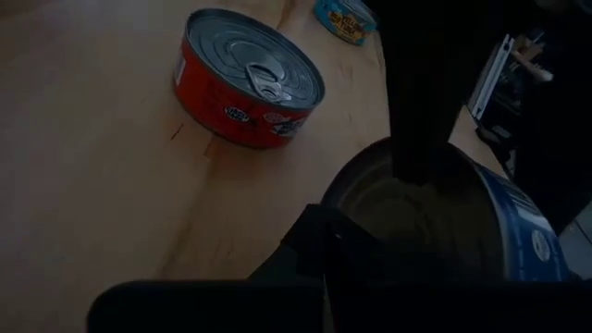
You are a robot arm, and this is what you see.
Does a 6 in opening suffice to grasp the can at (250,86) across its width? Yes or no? Yes
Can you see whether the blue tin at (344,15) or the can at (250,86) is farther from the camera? blue tin
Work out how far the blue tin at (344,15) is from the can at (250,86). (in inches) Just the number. 10.7
